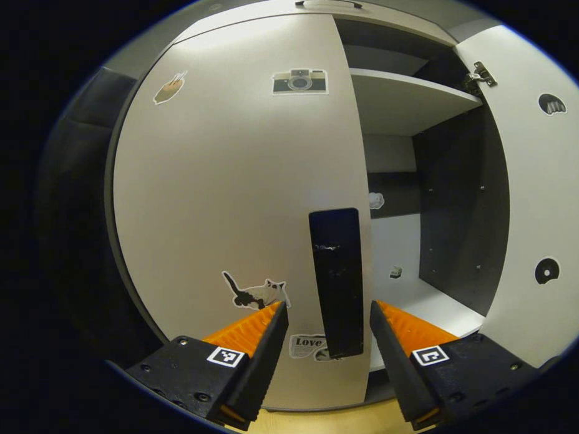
How far is the spot at pixel (385, 136) from where the picture was taken?

394 mm

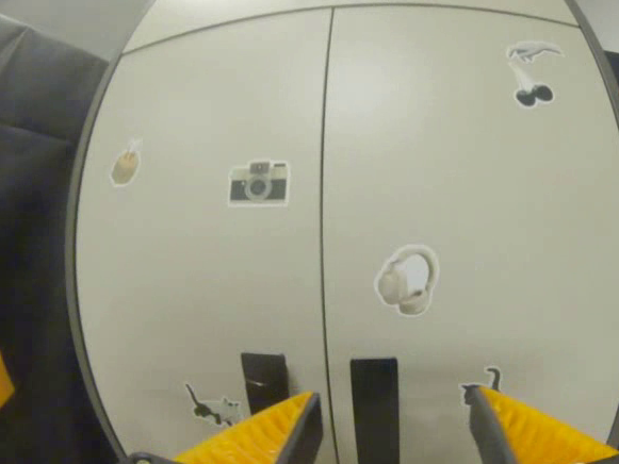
How far is the spot at pixel (540, 201) from where the picture was taken?

189 mm

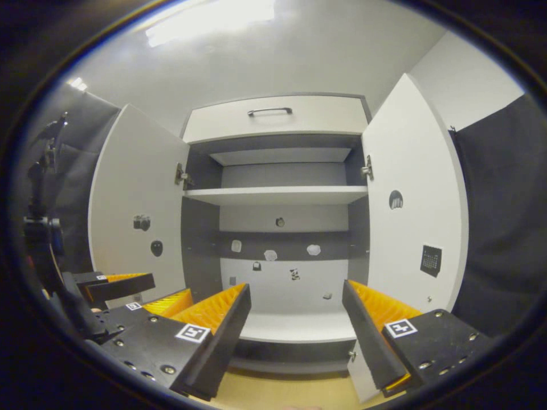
How far is the spot at pixel (278, 72) from where the picture was taken?

753 mm

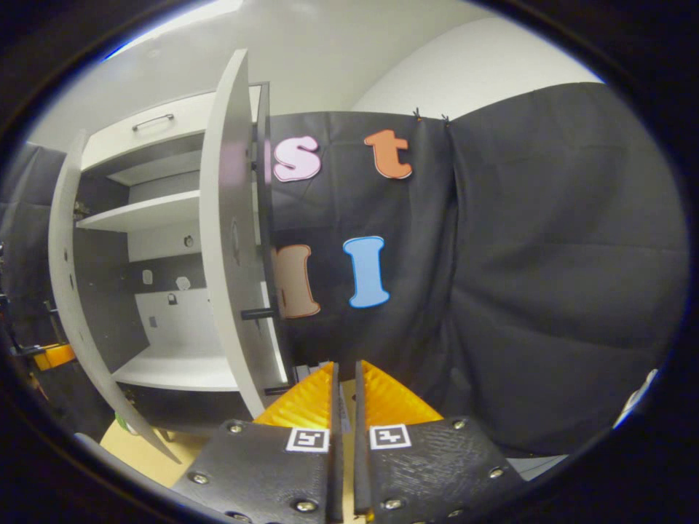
How far is the spot at pixel (416, 365) from where the picture was taken?

866 mm

